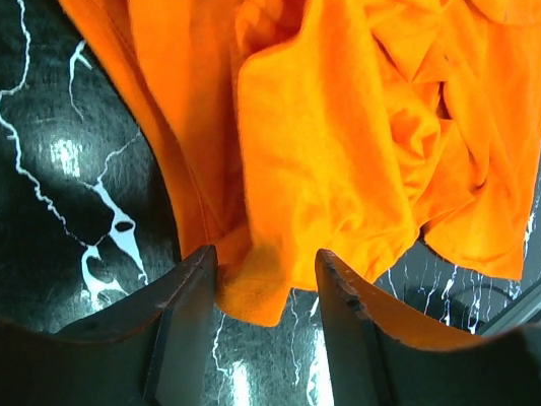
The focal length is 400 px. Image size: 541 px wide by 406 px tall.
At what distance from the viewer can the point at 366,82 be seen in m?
0.17

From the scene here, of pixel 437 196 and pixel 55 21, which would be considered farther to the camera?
pixel 437 196

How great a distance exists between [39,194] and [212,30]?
0.09 meters

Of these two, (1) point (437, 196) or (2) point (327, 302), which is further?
(1) point (437, 196)

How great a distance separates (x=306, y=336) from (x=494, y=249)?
269 mm

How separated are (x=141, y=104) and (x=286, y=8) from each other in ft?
0.22

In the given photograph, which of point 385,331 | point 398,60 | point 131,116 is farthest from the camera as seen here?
point 398,60

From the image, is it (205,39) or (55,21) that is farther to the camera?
(205,39)

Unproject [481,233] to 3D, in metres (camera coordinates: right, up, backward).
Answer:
(0.207, -0.030, -0.384)

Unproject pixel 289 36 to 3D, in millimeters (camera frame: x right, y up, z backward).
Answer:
(8, 66, -157)

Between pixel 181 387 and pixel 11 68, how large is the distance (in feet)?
0.38

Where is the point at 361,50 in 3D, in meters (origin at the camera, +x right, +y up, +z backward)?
(0.038, 0.063, -0.164)

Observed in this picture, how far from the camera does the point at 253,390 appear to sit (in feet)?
0.73

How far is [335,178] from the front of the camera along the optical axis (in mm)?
200

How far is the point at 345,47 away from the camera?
0.16m

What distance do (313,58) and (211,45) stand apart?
4.2 cm

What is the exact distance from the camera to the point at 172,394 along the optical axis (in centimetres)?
8.6

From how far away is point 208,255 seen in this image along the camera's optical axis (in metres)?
0.14

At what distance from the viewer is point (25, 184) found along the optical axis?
0.450 ft

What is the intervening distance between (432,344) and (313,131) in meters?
0.13

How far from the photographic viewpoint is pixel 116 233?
16.0 centimetres

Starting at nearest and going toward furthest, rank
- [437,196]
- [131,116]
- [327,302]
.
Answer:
[327,302] < [131,116] < [437,196]

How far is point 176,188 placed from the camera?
0.557 feet
